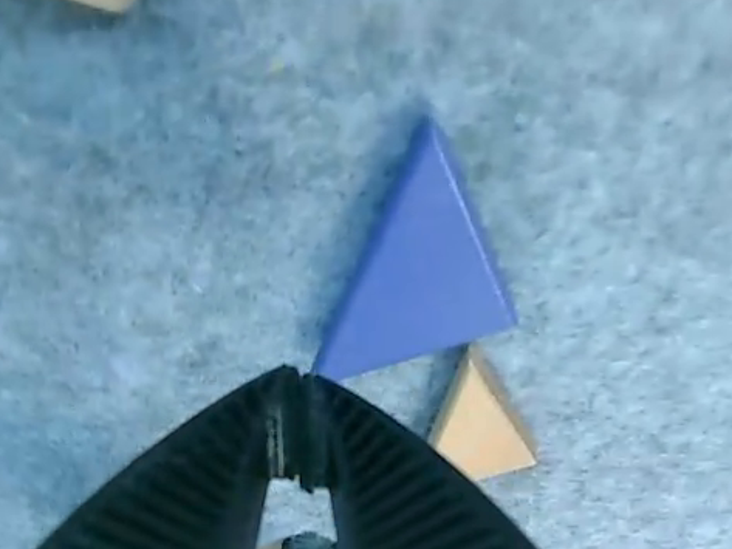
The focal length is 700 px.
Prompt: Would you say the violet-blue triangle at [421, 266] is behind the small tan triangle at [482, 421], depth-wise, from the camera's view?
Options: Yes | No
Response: No

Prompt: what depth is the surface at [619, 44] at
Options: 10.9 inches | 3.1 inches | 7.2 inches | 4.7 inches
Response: 4.7 inches

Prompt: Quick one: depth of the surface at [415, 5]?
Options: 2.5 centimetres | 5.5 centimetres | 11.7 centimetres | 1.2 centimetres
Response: 11.7 centimetres

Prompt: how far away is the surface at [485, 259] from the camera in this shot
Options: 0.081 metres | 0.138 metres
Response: 0.138 metres

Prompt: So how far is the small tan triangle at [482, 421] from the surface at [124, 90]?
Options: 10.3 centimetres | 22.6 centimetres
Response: 10.3 centimetres

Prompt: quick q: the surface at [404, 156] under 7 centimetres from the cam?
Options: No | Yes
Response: No

